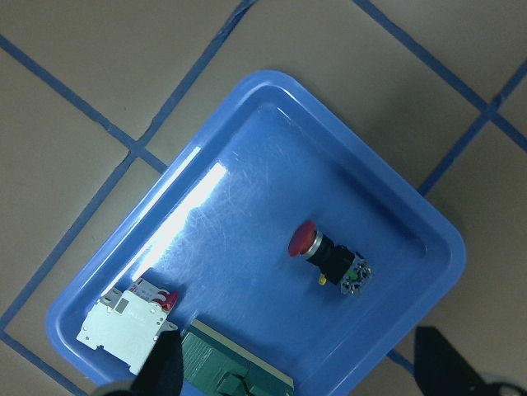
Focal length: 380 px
Where's the blue tray at column 246, row 106 relative to the claw, left or right?

Left.

Where's the button at column 328, row 256 relative to the claw, left or right?

Right.

Measure how far the blue tray at column 246, row 106 sits above or below the gripper's centerline in the wrist view.

Up 11.9 centimeters.

Forward distance along the gripper's pointing direction, fingertips to the blue tray at column 246, row 106?

Roughly 19.7 centimeters.

Along the line the hand is pointing, how far ahead of the fingertips does the button at column 328, row 256 lie?

Roughly 18.6 centimeters.

